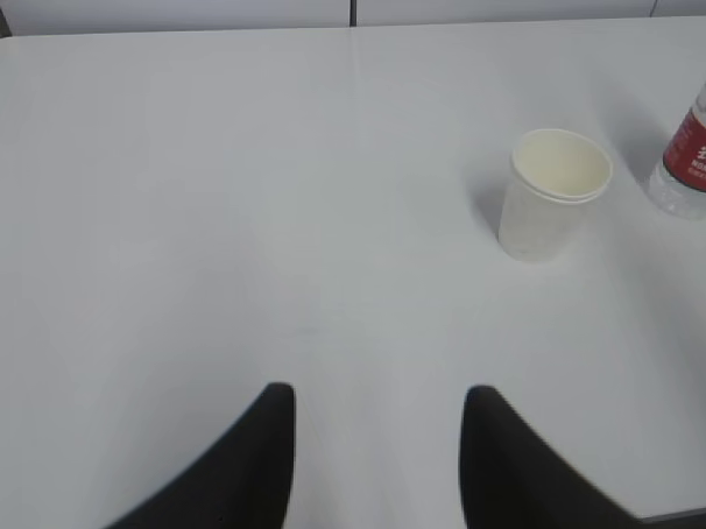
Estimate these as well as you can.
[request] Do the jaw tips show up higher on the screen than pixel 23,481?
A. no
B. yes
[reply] B
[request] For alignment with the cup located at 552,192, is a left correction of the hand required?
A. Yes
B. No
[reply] B
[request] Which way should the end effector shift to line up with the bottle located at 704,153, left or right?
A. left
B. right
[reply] B
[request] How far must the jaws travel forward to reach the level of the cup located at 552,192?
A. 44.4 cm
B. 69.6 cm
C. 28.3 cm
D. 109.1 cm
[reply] C
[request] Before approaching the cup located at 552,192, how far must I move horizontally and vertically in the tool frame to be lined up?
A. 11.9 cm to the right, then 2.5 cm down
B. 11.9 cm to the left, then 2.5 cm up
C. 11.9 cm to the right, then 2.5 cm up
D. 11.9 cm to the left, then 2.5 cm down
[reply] A
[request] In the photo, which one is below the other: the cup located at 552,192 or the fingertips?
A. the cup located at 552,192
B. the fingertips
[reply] B
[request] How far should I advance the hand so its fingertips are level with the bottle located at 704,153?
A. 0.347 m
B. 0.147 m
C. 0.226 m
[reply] A
